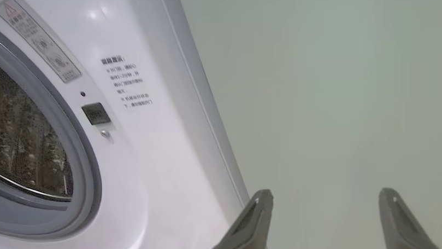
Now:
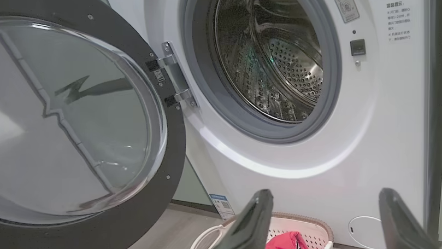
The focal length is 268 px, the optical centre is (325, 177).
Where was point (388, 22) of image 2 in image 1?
[114, 83]
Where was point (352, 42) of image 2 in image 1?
[85, 108]
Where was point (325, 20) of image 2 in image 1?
[35, 80]
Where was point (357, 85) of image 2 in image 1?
[118, 159]
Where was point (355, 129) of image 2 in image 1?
[140, 212]
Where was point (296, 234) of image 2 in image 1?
out of view
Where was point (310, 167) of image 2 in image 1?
out of view
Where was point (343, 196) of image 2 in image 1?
out of view
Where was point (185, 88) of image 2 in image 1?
out of view
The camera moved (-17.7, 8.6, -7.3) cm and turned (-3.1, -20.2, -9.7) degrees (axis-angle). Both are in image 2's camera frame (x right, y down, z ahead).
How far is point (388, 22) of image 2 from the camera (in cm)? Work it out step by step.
Match in image 1: (114, 83)
Lens distortion: too large to triangulate
Depth ≈ 37.5 cm
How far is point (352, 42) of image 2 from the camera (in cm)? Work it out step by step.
Match in image 1: (85, 108)
Lens distortion: too large to triangulate
Depth ≈ 42.7 cm
